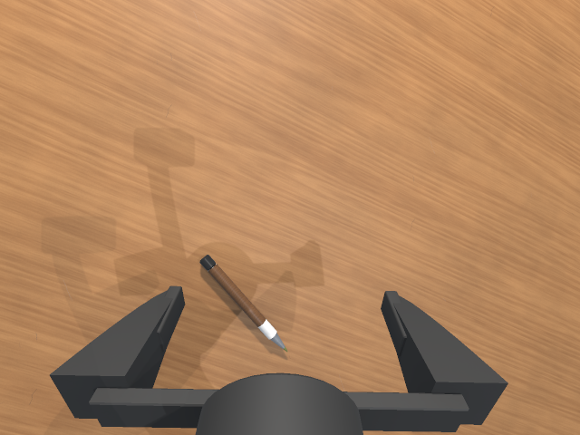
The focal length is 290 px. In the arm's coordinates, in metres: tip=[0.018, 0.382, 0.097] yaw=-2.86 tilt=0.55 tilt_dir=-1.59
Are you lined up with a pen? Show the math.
Pen: pixel (241, 300)
Where the gripper would land: (264, 270)
Error right in the picture ≈ -0.019 m
Error up in the picture ≈ -0.024 m
Picture right, in the arm's axes = (cos(yaw), sin(yaw)) = (cos(-2.86), sin(-2.86)) = (-0.961, -0.278)
Picture up, in the arm's axes = (-sin(yaw), cos(yaw)) = (0.278, -0.961)
Move = error right · picture right + error up · picture up = -0.019 · (-0.961, -0.278) + (-0.024) · (0.278, -0.961) = (0.012, 0.028) m
New position = tip + move = (0.018, 0.382) + (0.012, 0.028) = (0.030, 0.410) m
Length of the move = √(0.012² + 0.028²) = 0.030 m
Lined up (within 0.02 m)? 0.030 ≥ 0.02, so no
